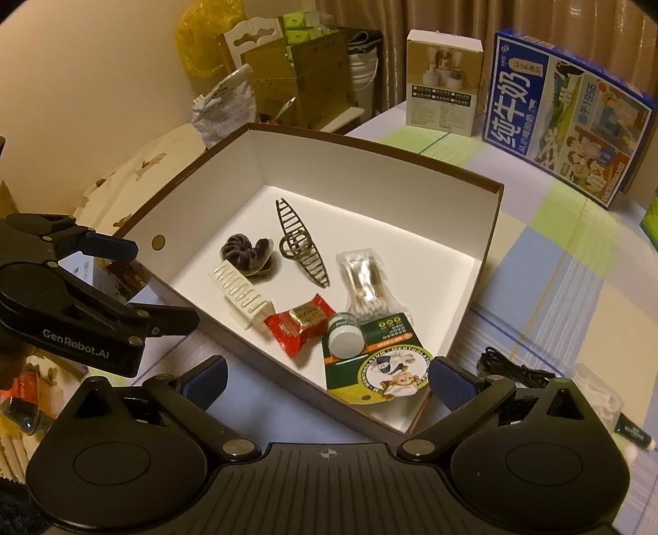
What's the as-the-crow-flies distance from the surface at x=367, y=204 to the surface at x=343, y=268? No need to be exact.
11 centimetres
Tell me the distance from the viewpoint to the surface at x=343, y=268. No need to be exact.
34 centimetres
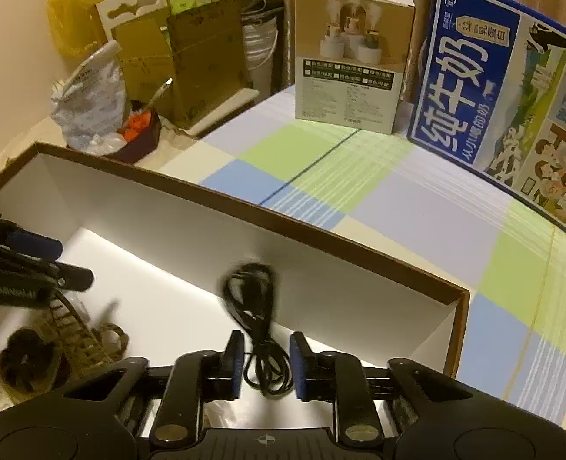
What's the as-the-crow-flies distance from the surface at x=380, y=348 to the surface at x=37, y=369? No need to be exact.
25 centimetres
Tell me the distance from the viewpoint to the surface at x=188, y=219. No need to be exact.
19 centimetres
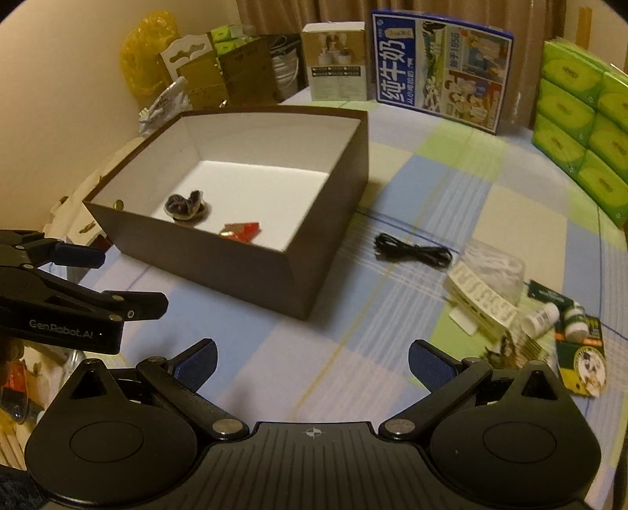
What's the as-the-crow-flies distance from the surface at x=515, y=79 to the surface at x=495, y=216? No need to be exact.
39 centimetres
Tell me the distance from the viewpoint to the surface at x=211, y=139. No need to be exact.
47 centimetres
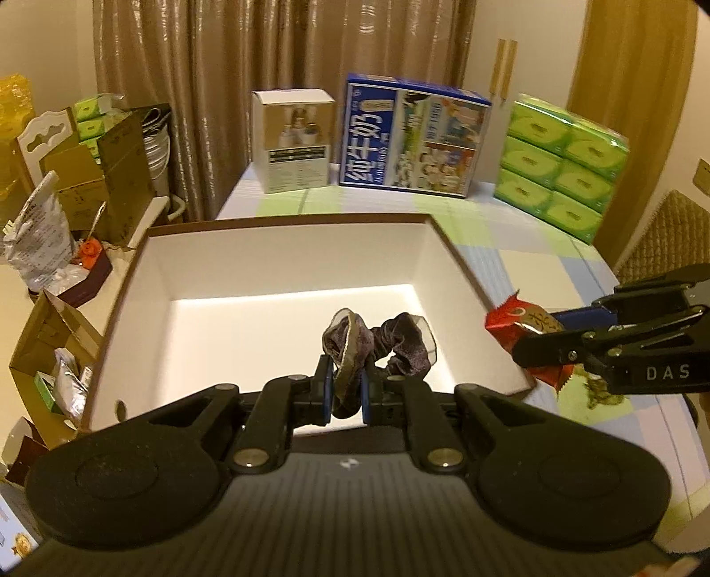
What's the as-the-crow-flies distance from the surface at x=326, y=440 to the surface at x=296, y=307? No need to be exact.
24 centimetres
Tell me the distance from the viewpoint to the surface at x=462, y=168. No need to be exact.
64 centimetres
